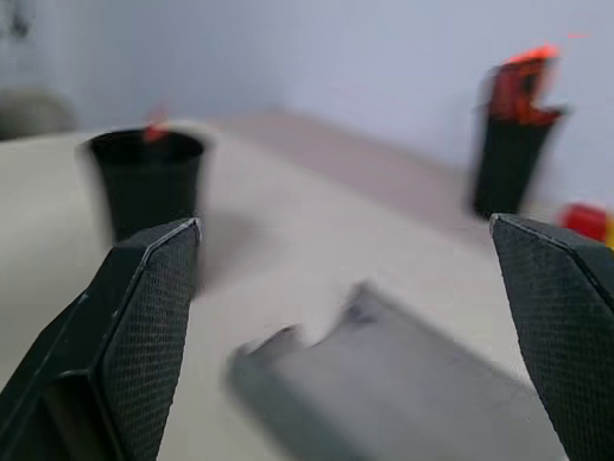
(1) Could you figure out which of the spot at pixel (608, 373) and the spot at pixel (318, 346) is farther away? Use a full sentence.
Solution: Of the pair the spot at pixel (608, 373) and the spot at pixel (318, 346), the one farther out is the spot at pixel (318, 346).
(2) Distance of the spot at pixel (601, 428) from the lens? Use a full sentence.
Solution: From the lens, the spot at pixel (601, 428) is about 68 millimetres away.
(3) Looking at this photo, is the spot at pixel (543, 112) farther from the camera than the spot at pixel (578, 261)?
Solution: yes
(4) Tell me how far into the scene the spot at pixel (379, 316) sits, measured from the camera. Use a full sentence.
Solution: The distance between the lens and the spot at pixel (379, 316) is 360 millimetres.
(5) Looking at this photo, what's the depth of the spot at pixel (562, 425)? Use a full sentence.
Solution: The photo places the spot at pixel (562, 425) at a depth of 76 millimetres.
